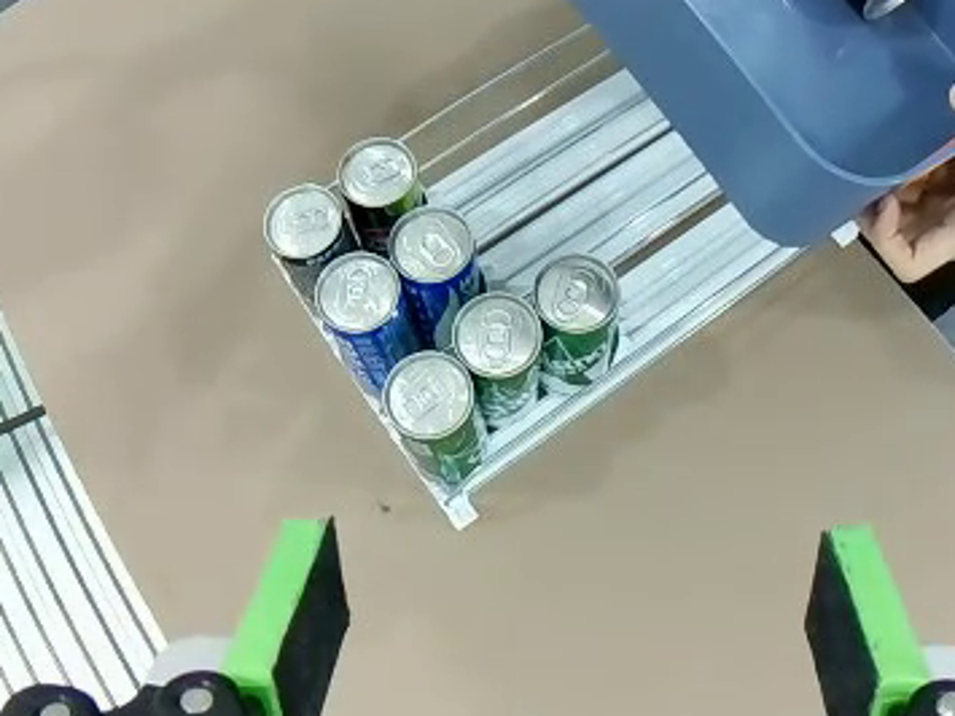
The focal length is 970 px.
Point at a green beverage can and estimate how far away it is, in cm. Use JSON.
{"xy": [499, 335], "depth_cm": 55.5}
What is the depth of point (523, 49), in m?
0.80
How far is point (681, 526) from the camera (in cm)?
65.1
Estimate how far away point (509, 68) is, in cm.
79.7
